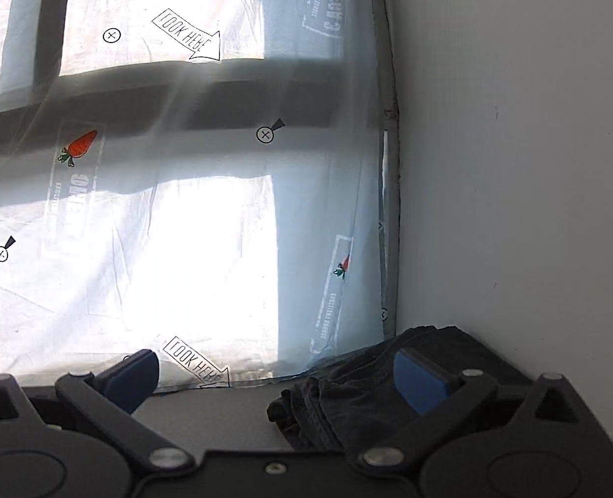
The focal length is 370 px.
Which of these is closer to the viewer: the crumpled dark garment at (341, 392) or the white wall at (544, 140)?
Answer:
the white wall
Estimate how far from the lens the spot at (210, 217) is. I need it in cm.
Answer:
about 57.8 cm
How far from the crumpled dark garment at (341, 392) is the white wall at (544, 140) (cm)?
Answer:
about 40.7 cm
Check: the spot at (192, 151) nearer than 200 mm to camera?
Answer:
no
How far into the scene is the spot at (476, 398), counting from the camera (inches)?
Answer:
about 3.0 in
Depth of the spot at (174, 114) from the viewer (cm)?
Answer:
about 51.8 cm
